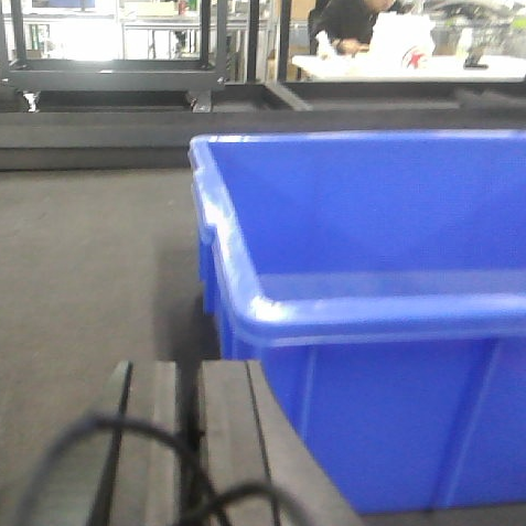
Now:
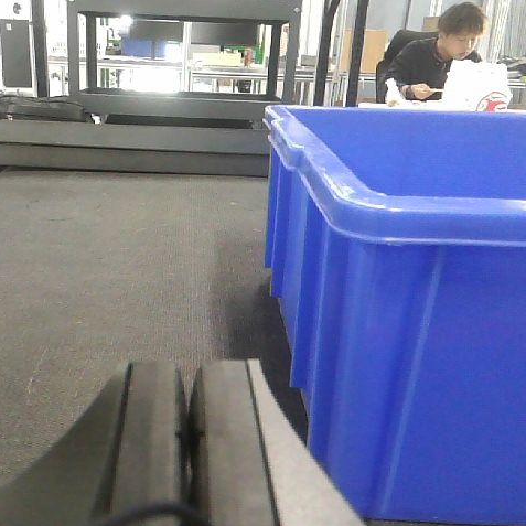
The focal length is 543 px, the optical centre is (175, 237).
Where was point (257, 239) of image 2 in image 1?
[193, 244]
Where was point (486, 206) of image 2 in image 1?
[347, 313]
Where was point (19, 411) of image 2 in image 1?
out of view
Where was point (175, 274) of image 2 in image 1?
[120, 291]
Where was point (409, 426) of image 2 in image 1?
hidden
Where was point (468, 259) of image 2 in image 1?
[337, 347]
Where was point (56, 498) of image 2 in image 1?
on the gripper
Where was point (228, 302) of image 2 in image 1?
[168, 319]
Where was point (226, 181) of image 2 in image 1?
[163, 175]
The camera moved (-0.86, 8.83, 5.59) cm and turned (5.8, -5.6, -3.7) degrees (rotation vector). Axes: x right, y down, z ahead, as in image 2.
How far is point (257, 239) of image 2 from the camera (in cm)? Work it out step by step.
Same point in image 1: (193, 244)
Lens distortion: small
Corrected for the turn = (193, 244) rotated by (-5.8, 5.6, 3.7) degrees = (244, 302)
Disparity in y = 302 − 239 = 63 px
Pixels from centre = 302 − 237 = 65 px
Depth = (focal length × move down − pixels from centre × move ahead) ÷ disparity = (543 × 8.83 − 65 × 5.59) ÷ 63 = (4794.69 − 363.35) ÷ 63 = 4431.34 ÷ 63 = 70.3 cm
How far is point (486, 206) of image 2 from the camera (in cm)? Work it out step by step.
Same point in image 1: (347, 313)
Lens distortion: small
Corrected for the turn = (347, 313) rotated by (-5.8, 5.6, 3.7) degrees = (404, 387)
Disparity in y = 387 − 206 = 181 px
Pixels from centre = 387 − 237 = 150 px
Depth = (focal length × move down − pixels from centre × move ahead) ÷ disparity = (543 × 8.83 − 150 × 5.59) ÷ 181 = (4794.69 − 838.5) ÷ 181 = 3956.19 ÷ 181 = 21.9 cm
